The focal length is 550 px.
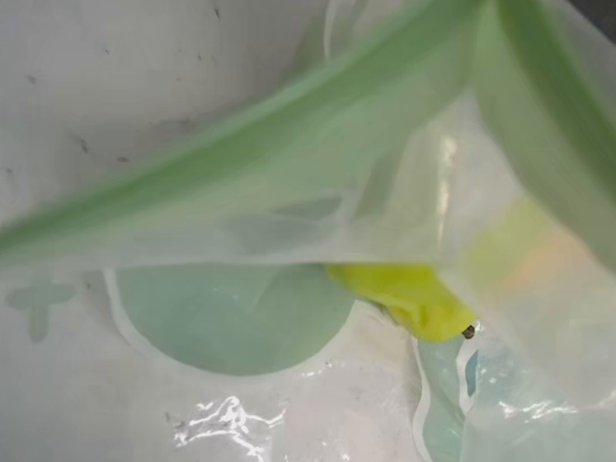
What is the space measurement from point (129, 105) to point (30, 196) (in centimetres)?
3.0

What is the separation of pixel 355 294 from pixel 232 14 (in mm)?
76

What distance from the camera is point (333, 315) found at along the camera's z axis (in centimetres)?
15.9

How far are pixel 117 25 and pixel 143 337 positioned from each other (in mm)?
64

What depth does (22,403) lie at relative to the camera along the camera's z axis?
10.7cm

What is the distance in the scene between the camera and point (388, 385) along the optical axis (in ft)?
0.57

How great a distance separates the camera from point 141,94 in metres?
0.14

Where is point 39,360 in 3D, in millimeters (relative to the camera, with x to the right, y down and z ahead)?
(-52, 25, 110)

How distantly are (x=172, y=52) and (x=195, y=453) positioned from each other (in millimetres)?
89

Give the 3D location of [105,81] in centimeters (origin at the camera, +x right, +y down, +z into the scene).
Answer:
(-4.2, -2.8, 13.0)

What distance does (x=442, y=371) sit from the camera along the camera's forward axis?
0.19 metres

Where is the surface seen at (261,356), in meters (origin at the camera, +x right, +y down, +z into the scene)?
(-0.011, 0.032, 0.143)

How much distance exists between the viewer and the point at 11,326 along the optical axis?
0.11 metres

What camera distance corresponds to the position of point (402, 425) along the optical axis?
179 mm

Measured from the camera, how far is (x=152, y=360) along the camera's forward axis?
12.6 cm

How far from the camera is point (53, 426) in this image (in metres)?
0.11

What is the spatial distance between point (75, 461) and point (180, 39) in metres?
0.09
